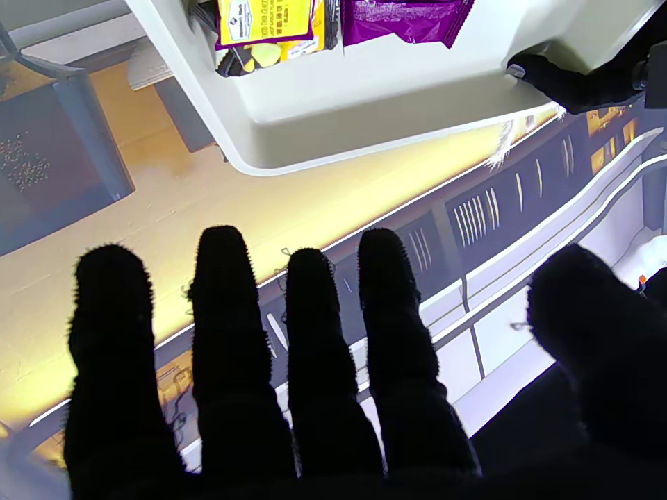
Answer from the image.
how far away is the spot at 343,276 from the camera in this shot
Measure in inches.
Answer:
It's roughly 26.5 in from the lens.
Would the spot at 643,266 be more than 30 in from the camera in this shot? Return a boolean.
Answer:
True
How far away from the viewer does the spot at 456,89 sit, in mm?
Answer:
About 351 mm.
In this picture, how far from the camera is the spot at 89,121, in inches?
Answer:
About 16.8 in.
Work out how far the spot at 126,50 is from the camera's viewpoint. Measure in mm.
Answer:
424 mm.
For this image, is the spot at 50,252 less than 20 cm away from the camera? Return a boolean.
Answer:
False
